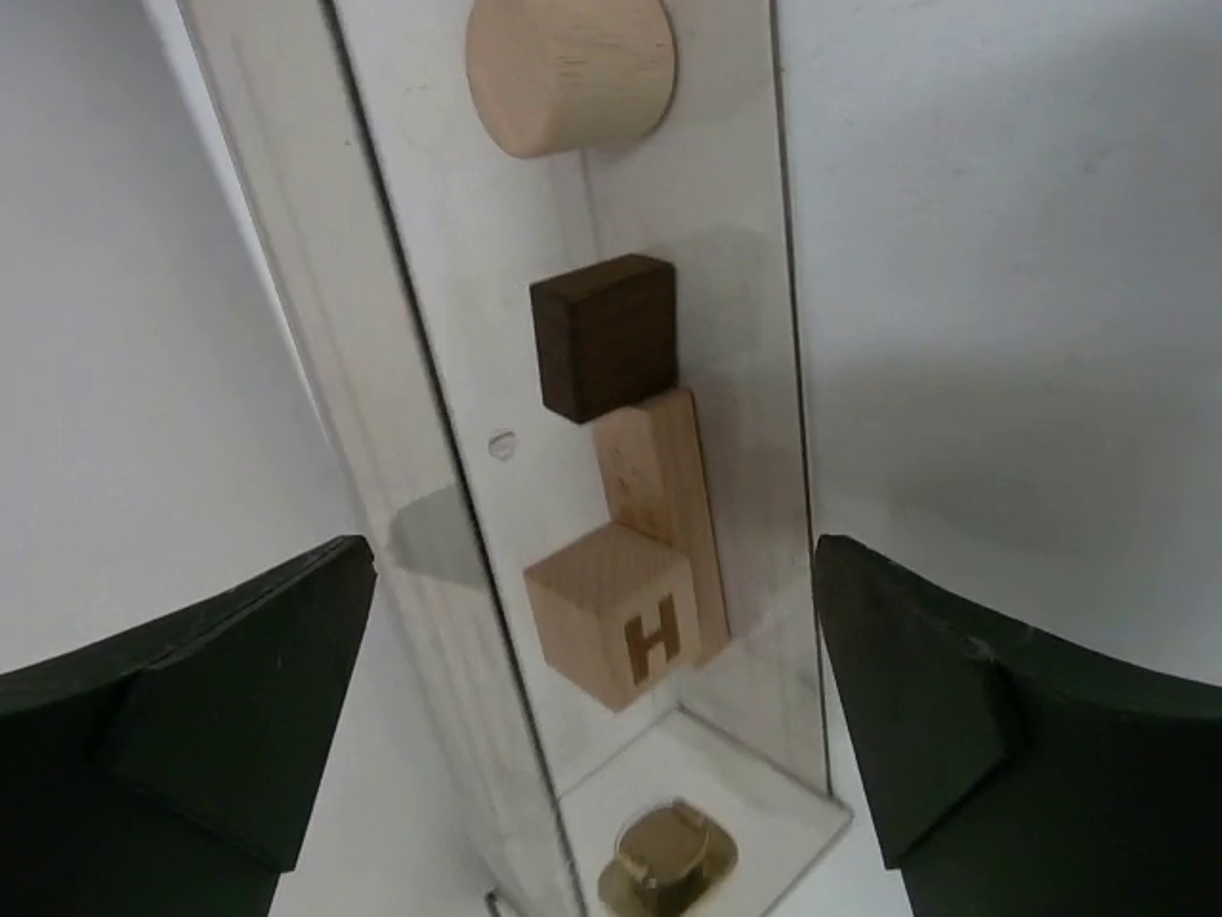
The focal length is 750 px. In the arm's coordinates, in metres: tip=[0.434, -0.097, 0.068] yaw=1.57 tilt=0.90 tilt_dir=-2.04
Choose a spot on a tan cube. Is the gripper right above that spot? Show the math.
Tan cube: pixel (613, 597)
Going straight down, the gripper lands at: (741, 468)
Error right in the image ≈ -0.009 m
Error up in the image ≈ -0.027 m
Image right, in the arm's axes = (cos(yaw), sin(yaw)) = (cos(1.57), sin(1.57)) = (0.001, 1.000)
Image up, in the arm's axes = (-sin(yaw), cos(yaw)) = (-1.000, 0.001)
Move = error right · image right + error up · image up = -0.009 · (0.001, 1.000) + (-0.027) · (-1.000, 0.001) = (0.027, -0.009) m
Target = tip + move = (0.434, -0.097) + (0.027, -0.009) = (0.461, -0.106) m
Distance to move = √(0.027² + (-0.009)²) = 0.028 m
Lined up (within 0.02 m)? 0.028 ≥ 0.02, so no
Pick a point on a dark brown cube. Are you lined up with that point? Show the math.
Dark brown cube: pixel (604, 316)
Going straight down, the gripper lands at: (741, 468)
Error right in the image ≈ -0.024 m
Error up in the image ≈ 0.036 m
Image right, in the arm's axes = (cos(yaw), sin(yaw)) = (cos(1.57), sin(1.57)) = (0.001, 1.000)
Image up, in the arm's axes = (-sin(yaw), cos(yaw)) = (-1.000, 0.001)
Move = error right · image right + error up · image up = -0.024 · (0.001, 1.000) + 0.036 · (-1.000, 0.001) = (-0.036, -0.024) m
Target = tip + move = (0.434, -0.097) + (-0.036, -0.024) = (0.398, -0.121) m
Distance to move = √((-0.036)² + (-0.024)²) = 0.043 m
Lined up (within 0.02 m)? 0.043 ≥ 0.02, so no
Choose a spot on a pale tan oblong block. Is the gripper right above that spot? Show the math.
Pale tan oblong block: pixel (600, 90)
Going straight down, the gripper lands at: (741, 468)
Error right in the image ≈ -0.026 m
Error up in the image ≈ 0.080 m
Image right, in the arm's axes = (cos(yaw), sin(yaw)) = (cos(1.57), sin(1.57)) = (0.001, 1.000)
Image up, in the arm's axes = (-sin(yaw), cos(yaw)) = (-1.000, 0.001)
Move = error right · image right + error up · image up = -0.026 · (0.001, 1.000) + 0.080 · (-1.000, 0.001) = (-0.080, -0.026) m
Target = tip + move = (0.434, -0.097) + (-0.080, -0.026) = (0.354, -0.123) m
Distance to move = √((-0.080)² + (-0.026)²) = 0.084 m
Lined up (within 0.02 m)? 0.084 ≥ 0.02, so no
